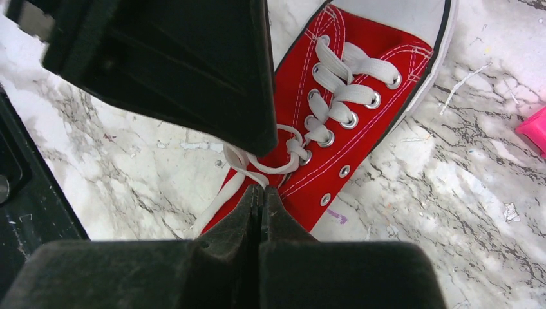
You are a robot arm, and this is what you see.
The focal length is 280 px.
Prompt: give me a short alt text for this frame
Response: A black gripper working on the white laces of a red canvas sneaker on a marbled surface.

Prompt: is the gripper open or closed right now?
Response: It looks closed, with its tips together at the lace.

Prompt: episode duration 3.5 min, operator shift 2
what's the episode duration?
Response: 3.5 min

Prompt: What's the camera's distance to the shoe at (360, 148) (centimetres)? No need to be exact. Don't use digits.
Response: fifteen centimetres

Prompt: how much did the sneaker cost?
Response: Can't tell, nothing in the photo shows a price.

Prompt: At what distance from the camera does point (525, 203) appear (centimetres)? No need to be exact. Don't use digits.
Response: seventeen centimetres

